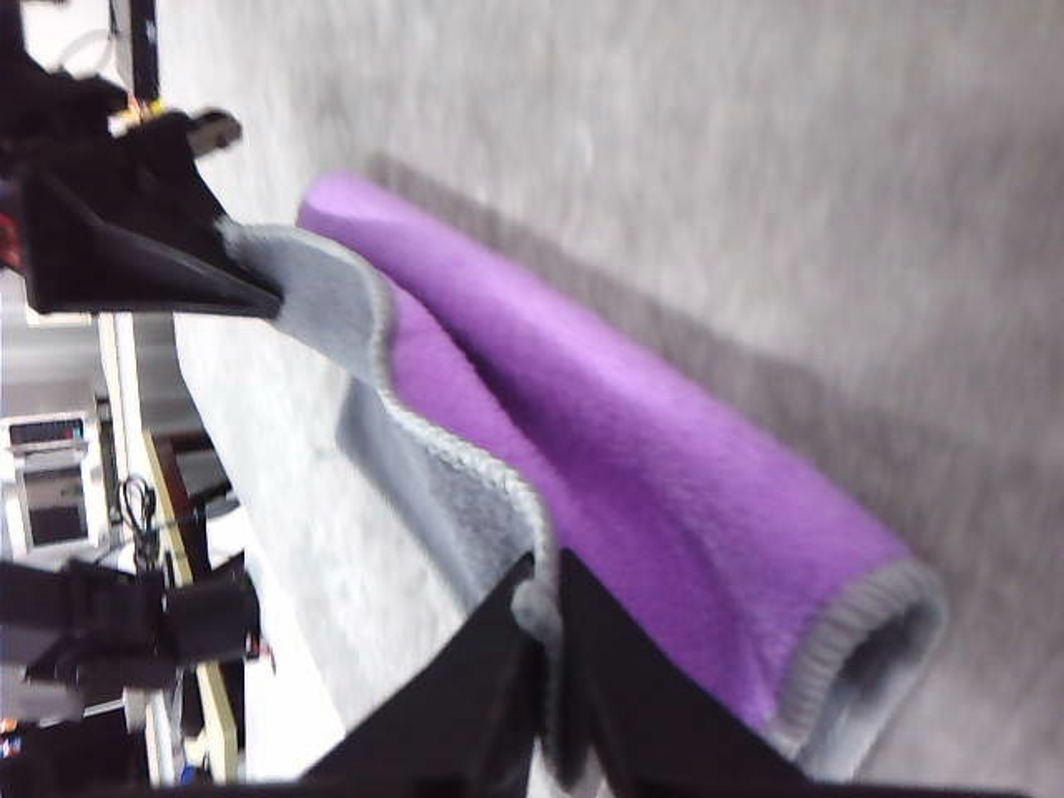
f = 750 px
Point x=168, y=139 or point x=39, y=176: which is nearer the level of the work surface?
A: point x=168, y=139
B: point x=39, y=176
A
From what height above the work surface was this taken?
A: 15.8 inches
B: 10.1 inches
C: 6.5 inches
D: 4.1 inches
D
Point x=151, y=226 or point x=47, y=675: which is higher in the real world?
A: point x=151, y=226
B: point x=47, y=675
B
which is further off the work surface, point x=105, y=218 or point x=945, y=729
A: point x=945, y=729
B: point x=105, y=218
B
